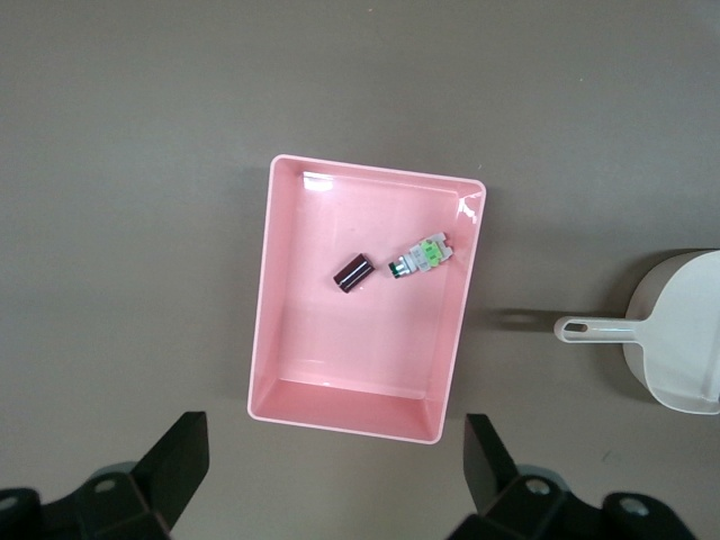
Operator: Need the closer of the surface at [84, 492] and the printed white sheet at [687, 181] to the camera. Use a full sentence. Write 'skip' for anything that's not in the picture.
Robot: skip
Operator: is the pink bin at [261, 293] closer than 800 mm to the camera
Write 1 for yes and 0 for no. Write 'skip' for anything that's not in the picture.
Robot: 1
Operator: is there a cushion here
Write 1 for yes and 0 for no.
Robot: 0
Operator: Can the camera see the dark maroon block right now? Write 1 for yes and 0 for no.
Robot: 1
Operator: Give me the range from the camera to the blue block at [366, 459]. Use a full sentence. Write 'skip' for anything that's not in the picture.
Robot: skip
